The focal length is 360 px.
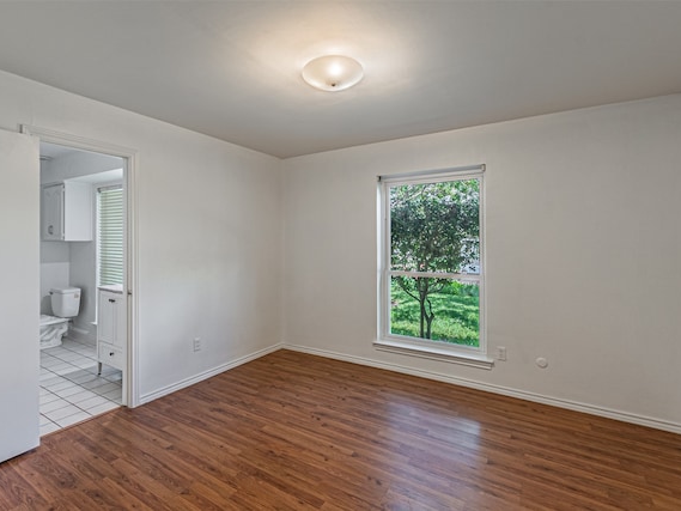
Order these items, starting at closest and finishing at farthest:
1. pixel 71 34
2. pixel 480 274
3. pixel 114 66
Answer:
pixel 71 34 → pixel 114 66 → pixel 480 274

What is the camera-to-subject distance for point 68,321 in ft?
16.2

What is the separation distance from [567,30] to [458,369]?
9.25ft

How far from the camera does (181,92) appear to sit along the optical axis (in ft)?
8.50

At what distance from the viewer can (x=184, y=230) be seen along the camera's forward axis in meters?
3.45

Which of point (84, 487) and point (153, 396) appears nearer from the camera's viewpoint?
point (84, 487)

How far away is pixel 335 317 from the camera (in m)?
4.31

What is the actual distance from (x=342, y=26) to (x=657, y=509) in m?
2.97

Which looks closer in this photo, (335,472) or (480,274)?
(335,472)

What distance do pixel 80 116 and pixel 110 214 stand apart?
7.93 feet

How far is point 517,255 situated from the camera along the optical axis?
129 inches

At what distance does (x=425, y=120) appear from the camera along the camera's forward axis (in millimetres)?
3220

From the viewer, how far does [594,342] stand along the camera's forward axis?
2.97 meters

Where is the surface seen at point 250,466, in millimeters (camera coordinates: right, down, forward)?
(-560, 1312, 2244)

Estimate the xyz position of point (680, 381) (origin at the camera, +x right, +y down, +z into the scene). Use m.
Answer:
(2.48, 0.92, 2.70)

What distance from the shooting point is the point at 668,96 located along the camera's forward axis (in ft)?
8.87

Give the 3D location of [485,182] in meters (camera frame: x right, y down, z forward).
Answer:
(1.35, -0.68, 3.41)

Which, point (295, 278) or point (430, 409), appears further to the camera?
point (295, 278)

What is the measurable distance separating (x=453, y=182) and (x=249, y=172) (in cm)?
226

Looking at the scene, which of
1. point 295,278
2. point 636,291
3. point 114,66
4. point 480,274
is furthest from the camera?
point 295,278

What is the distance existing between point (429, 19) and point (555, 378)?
2.93m

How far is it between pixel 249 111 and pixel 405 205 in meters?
1.87

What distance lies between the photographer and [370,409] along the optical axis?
9.87ft
